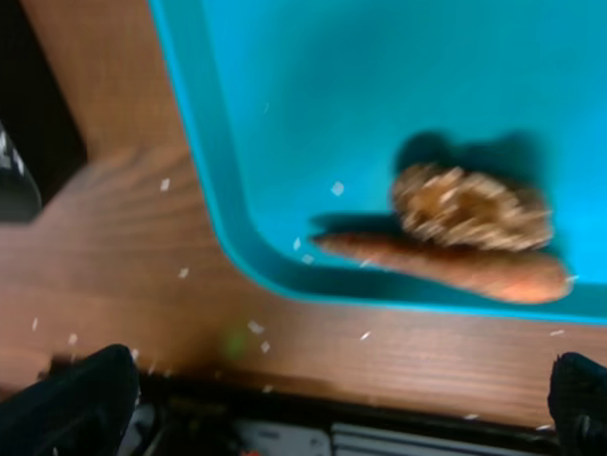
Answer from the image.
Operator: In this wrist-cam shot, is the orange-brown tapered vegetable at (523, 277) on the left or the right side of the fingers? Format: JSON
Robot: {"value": "right"}
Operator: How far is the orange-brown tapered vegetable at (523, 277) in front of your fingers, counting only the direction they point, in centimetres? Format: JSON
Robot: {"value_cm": 9.1}
